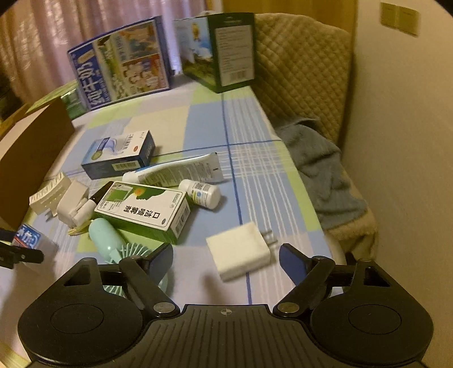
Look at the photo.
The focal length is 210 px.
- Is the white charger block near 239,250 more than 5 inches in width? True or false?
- False.
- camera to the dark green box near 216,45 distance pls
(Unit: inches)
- 15.2 inches.
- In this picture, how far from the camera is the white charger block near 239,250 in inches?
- 7.5 inches.
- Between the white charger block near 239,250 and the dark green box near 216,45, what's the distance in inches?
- 17.1 inches.
